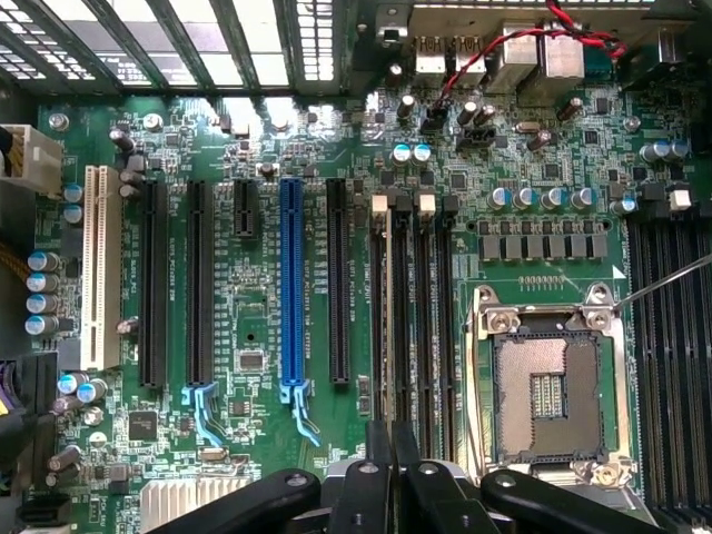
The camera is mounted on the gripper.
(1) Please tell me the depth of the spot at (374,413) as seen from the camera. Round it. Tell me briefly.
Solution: From the viewpoint of this photo, the spot at (374,413) is 0.20m away.
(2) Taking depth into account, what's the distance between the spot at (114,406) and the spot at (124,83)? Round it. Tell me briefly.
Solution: Straight-line distance, the spot at (114,406) to the spot at (124,83): 0.14m.
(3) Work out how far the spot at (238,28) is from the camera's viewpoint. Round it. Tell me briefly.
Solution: The z-distance from the camera to the spot at (238,28) is 0.16m.
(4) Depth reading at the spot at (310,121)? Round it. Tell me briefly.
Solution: The spot at (310,121) lies at roughly 0.21m from the camera.
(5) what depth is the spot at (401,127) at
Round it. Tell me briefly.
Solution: The spot at (401,127) lies at roughly 0.21m from the camera.
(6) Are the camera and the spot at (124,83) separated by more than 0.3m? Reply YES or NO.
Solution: NO
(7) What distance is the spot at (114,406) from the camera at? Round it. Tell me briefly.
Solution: The range from the camera to the spot at (114,406) is 0.19m.
